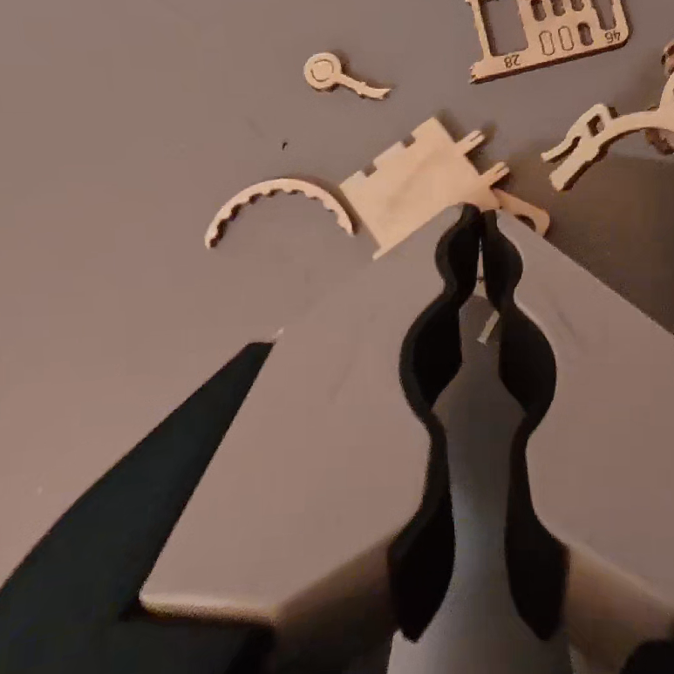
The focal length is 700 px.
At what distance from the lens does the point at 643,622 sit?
0.063m

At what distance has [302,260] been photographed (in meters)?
0.168

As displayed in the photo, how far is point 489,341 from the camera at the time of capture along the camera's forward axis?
15.2cm

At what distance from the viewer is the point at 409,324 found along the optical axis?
0.329 feet

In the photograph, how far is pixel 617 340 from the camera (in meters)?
0.091

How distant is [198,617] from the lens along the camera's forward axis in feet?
0.231

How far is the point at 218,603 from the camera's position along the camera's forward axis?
7.1 cm

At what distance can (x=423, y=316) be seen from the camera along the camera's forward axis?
0.331ft
